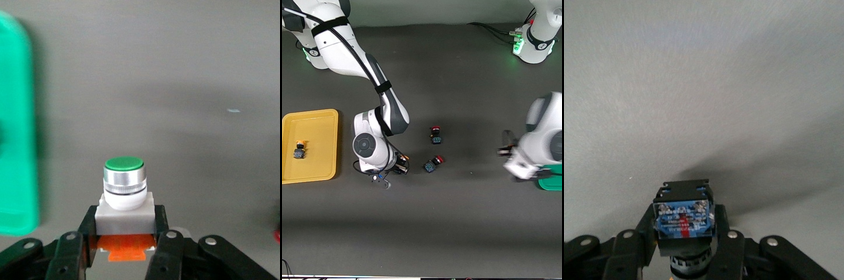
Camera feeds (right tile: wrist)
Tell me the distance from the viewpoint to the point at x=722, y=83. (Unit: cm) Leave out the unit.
15.5
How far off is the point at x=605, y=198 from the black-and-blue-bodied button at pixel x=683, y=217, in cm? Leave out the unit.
8.7
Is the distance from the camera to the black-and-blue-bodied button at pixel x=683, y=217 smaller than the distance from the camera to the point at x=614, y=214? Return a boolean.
True
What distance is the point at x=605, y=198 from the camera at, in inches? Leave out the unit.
7.3
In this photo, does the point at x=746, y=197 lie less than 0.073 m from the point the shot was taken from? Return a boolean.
False
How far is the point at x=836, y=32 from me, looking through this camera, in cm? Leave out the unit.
14.2
